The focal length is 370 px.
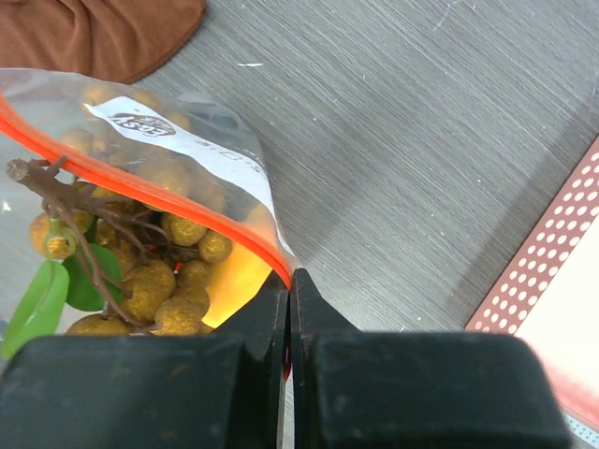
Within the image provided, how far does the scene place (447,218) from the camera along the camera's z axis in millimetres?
372

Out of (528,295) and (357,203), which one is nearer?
(528,295)

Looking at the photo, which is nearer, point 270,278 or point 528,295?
point 270,278

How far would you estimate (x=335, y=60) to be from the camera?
35.9cm

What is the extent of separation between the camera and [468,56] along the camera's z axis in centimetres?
35.6

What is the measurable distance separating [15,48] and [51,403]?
0.461 meters

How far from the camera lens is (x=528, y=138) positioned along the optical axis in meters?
0.363

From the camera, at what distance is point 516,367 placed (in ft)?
0.108

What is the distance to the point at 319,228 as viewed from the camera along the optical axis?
0.376 metres

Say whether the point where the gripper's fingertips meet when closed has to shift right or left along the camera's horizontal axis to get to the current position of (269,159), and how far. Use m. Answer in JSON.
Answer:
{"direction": "left", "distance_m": 0.023}

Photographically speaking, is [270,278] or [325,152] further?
[325,152]

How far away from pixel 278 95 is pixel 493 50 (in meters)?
0.215

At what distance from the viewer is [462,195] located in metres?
0.369

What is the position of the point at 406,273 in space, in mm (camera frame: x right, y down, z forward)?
(115, 46, 378)

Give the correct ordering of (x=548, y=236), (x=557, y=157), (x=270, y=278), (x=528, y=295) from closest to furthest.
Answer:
(x=270, y=278) < (x=528, y=295) < (x=548, y=236) < (x=557, y=157)

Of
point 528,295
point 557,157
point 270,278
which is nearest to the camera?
point 270,278

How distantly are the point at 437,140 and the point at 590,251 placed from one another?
181mm

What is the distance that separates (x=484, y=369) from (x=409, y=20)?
0.399 metres

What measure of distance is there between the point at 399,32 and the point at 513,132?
15.0cm

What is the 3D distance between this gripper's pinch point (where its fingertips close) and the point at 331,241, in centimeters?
23.1

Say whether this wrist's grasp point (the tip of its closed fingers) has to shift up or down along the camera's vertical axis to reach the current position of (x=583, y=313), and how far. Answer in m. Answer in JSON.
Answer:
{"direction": "down", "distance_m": 0.066}

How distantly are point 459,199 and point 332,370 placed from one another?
1.232 ft

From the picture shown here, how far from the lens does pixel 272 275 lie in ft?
0.420

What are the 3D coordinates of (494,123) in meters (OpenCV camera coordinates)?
(0.199, -0.104, 0.362)

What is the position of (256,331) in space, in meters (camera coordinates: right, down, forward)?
(-0.008, 0.023, 0.081)

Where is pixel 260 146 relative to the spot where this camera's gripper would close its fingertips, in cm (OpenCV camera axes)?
(-3.2, -10.0, 21.9)

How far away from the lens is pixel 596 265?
353 millimetres
